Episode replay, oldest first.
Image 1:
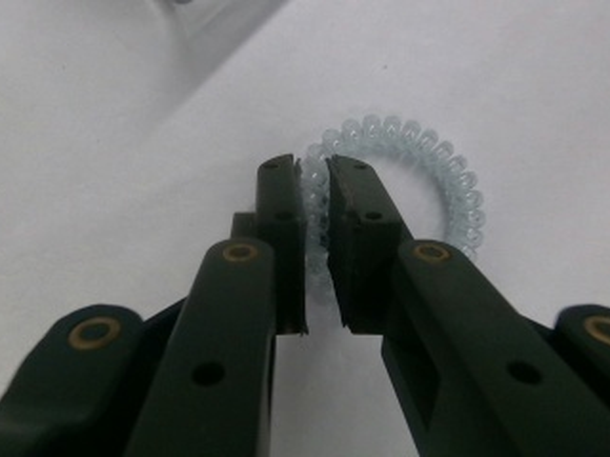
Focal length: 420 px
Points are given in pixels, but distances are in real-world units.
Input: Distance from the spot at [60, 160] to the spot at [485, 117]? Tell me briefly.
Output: Straight-line distance, the spot at [485, 117] to the spot at [60, 160]: 11.6cm.
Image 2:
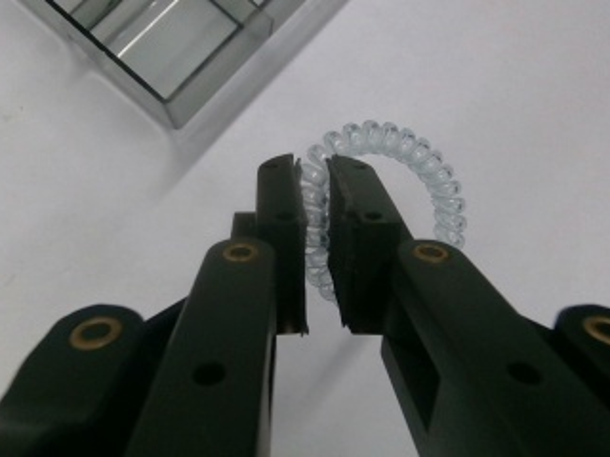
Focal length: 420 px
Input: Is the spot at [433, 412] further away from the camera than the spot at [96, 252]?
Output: No
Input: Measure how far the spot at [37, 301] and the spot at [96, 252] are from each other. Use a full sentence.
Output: Measured point to point, the spot at [37, 301] and the spot at [96, 252] are 3.2cm apart.
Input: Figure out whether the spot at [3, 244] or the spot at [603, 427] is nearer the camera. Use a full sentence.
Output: Comparing the spot at [603, 427] with the spot at [3, 244], the nearer to the camera is the spot at [603, 427].
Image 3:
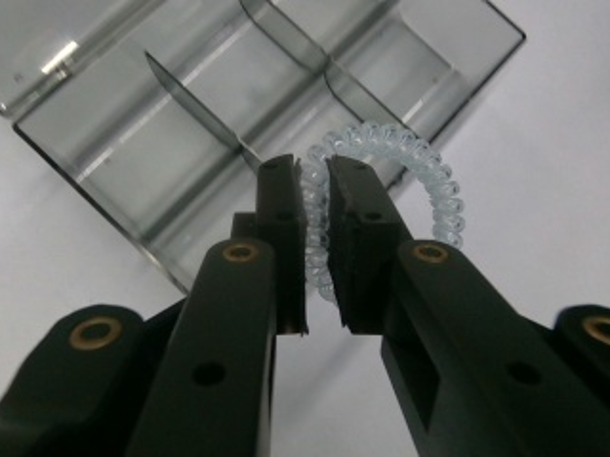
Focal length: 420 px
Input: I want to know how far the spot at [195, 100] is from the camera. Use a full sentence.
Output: In camera coordinates, the spot at [195, 100] has a depth of 20.1cm.
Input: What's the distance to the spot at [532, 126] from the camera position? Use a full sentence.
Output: The distance between the lens and the spot at [532, 126] is 23.2cm.
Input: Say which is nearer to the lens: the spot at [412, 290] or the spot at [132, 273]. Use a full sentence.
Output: When the spot at [412, 290] and the spot at [132, 273] are compared by distance to the camera, the closer is the spot at [412, 290].
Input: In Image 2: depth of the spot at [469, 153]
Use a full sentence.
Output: The camera is separated from the spot at [469, 153] by 21.1cm.
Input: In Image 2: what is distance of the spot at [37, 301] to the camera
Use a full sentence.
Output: The distance from the camera to the spot at [37, 301] is 17.2cm.
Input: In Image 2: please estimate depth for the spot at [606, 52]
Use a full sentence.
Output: From where the picture was taken, the spot at [606, 52] is about 23.0cm away.
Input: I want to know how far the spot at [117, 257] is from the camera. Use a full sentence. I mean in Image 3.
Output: Measured from the camera, the spot at [117, 257] is 19.0cm away.
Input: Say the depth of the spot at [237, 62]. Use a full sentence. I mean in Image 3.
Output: In camera coordinates, the spot at [237, 62] has a depth of 21.2cm.
